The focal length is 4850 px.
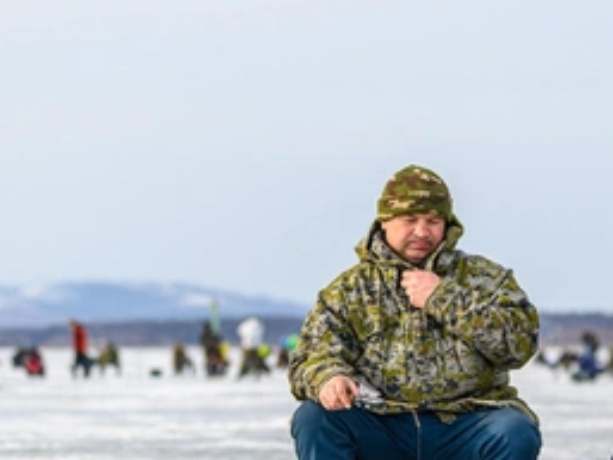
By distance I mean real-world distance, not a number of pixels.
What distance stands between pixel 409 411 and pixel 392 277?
1.54 ft

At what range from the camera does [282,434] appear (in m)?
51.7

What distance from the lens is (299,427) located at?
16.8 meters

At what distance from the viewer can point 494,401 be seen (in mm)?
16852

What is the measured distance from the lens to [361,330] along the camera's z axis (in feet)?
55.4

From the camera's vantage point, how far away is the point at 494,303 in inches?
653

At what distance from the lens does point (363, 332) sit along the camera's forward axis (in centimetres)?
1687

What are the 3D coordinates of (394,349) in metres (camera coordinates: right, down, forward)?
(0.31, 0.41, 16.83)

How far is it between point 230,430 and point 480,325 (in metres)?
38.5

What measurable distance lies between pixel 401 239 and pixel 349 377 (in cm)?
63

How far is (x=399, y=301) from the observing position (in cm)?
1678

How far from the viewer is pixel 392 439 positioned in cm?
1686

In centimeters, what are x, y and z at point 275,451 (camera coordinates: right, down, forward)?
(-28, 201, 4385)

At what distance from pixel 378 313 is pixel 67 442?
105ft

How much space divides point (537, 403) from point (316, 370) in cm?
6164

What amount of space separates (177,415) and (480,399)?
4923cm

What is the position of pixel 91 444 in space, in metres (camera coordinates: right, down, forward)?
(-2.10, 2.10, 47.35)

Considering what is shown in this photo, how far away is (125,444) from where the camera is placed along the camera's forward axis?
47324 mm
